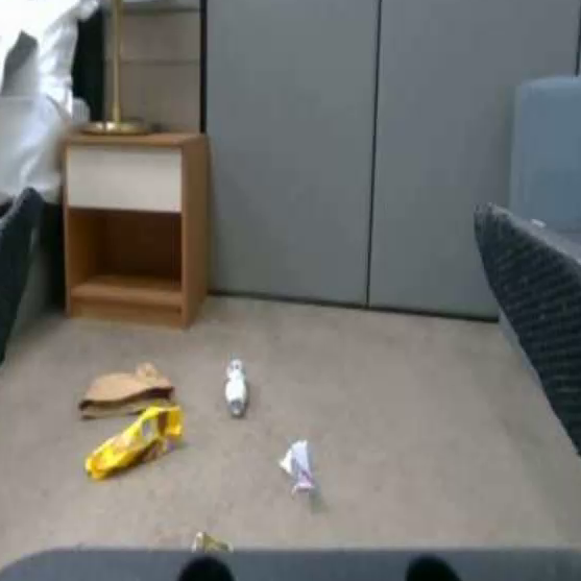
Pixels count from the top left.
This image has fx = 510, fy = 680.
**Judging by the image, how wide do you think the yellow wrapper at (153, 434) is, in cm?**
6.7cm.

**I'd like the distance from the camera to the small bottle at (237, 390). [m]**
1.109m.

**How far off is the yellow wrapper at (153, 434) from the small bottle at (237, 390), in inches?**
8.9in.

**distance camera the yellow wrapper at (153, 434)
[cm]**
95.0cm.

